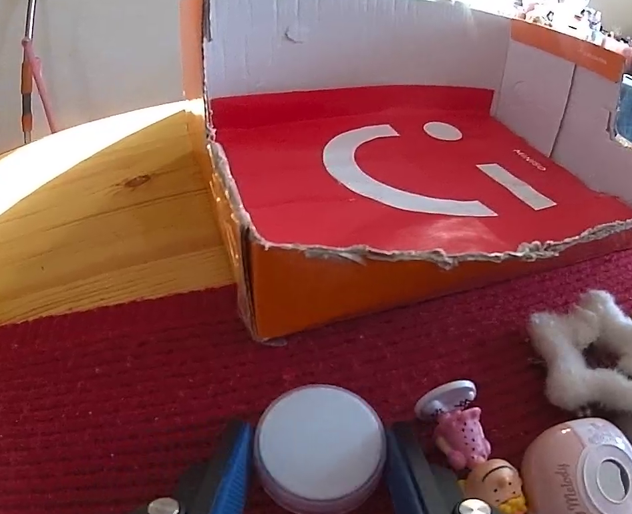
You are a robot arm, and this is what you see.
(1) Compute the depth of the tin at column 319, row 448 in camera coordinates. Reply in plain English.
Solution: It's roughly 10.7 cm from the lens.
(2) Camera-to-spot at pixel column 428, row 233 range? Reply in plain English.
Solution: Around 20.2 cm.
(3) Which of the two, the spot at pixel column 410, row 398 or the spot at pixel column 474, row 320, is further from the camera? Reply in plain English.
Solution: I'd go with the spot at pixel column 474, row 320.
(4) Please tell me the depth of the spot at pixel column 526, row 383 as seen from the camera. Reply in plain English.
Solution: The spot at pixel column 526, row 383 sits about 13.8 cm away.
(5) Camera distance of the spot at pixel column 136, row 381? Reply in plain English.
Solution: Looks like 13.5 cm.
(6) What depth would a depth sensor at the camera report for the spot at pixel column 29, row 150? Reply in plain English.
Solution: 32.7 cm, roughly.
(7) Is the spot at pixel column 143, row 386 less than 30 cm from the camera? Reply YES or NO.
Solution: YES.
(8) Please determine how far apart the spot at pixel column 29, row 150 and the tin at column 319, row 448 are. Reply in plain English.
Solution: My estimate is 39.6 cm.
